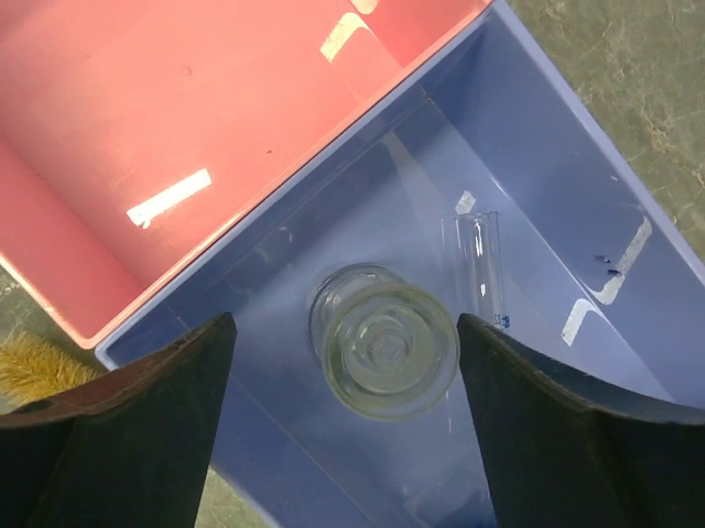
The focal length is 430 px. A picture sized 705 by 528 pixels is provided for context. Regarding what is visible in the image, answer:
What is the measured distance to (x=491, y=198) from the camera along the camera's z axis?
0.21m

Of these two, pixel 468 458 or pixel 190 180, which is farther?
pixel 468 458

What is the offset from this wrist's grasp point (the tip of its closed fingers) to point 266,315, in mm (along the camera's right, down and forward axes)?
(-38, 3, 53)

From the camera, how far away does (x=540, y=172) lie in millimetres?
179

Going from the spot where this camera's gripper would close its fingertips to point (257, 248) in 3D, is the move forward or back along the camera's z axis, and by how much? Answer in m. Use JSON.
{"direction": "forward", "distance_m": 0.050}

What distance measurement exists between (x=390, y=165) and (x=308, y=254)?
5.8 centimetres

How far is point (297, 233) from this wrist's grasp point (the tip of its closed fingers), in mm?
68

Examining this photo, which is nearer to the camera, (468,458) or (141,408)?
(141,408)

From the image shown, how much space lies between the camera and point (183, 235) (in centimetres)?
19.5

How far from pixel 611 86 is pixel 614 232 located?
9.9 centimetres

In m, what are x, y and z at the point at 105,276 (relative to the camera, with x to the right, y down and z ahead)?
(-0.096, 0.005, 0.167)

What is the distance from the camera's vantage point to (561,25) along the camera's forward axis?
8.44 inches

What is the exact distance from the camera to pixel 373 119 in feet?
0.45

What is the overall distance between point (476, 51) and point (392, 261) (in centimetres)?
9.6

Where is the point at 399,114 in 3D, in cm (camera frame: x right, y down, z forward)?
(2.2, -6.8, 19.4)

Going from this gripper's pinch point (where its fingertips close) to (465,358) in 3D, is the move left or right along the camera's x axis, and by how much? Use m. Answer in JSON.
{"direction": "right", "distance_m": 0.039}

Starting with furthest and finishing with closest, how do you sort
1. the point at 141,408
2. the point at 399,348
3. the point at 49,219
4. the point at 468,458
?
the point at 468,458 > the point at 49,219 > the point at 399,348 > the point at 141,408

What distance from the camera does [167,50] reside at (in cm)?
19.1

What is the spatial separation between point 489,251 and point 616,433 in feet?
0.52

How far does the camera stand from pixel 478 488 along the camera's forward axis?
0.714 feet

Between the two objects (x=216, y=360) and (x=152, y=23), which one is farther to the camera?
(x=152, y=23)

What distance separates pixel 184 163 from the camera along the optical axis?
19.4 cm

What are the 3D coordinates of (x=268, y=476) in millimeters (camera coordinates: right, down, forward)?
(-29, 76, 153)

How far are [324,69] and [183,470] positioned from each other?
0.17 m

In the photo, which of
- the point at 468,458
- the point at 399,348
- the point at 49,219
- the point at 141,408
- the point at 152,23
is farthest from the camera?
the point at 468,458

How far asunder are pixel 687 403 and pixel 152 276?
27.2cm

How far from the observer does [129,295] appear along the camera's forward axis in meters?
0.17
